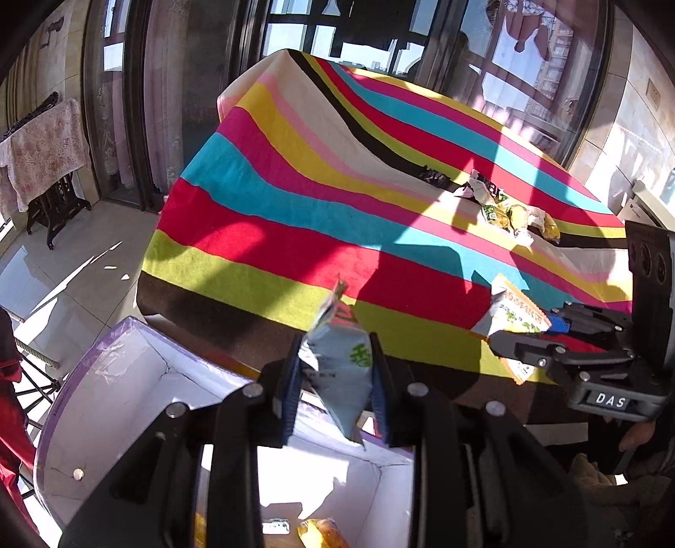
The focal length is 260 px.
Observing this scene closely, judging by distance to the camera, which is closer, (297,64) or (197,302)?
(197,302)

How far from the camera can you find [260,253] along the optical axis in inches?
8.91

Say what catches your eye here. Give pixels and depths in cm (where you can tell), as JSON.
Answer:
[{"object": "yellow packet", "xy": [323, 533]}, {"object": "green-and-white snack packet", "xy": [343, 371], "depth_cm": 10.1}]

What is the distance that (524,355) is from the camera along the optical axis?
12.5 centimetres

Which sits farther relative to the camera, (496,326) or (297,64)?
(297,64)

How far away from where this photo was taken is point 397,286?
9.18 inches

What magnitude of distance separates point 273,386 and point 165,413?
4.0 cm

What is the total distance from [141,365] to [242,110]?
314mm

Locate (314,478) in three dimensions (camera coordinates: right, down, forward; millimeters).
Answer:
(-24, 220, 220)

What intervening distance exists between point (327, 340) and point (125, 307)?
1.031 meters

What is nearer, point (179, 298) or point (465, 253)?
point (179, 298)

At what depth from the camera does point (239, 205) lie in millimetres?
266

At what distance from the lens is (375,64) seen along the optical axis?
129.5 centimetres

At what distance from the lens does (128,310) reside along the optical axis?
29.17 inches

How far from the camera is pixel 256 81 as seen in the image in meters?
0.249

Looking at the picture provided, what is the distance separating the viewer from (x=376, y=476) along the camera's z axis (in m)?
0.232

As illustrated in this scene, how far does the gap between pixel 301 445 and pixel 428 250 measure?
0.266m

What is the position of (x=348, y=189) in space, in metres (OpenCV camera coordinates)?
(0.016, -0.121, 0.338)
